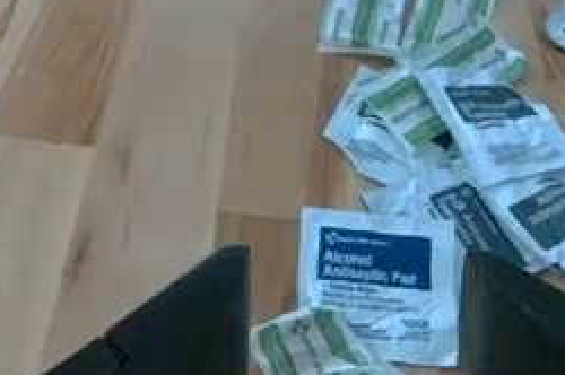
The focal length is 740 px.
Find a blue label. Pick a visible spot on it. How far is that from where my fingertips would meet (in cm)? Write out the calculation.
Where the fingertips would meet: pixel (368, 294), depth: about 11.0 cm
Blue label: pixel (369, 258), depth: about 24.0 cm
Ahead = object depth - fingertip depth = 24.0 - 11.0 = 13.0 cm
Right of the fingertips: about 1.2 cm
Down from the fingertips: about 1.1 cm
Straight-line distance = sqrt(ahead^2 + right^2 + down^2) = sqrt(13.0^2 + 1.2^2 + 1.1^2) = 13.1 cm
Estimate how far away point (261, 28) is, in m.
0.303
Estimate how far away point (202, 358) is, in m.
0.072
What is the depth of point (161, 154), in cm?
25.5
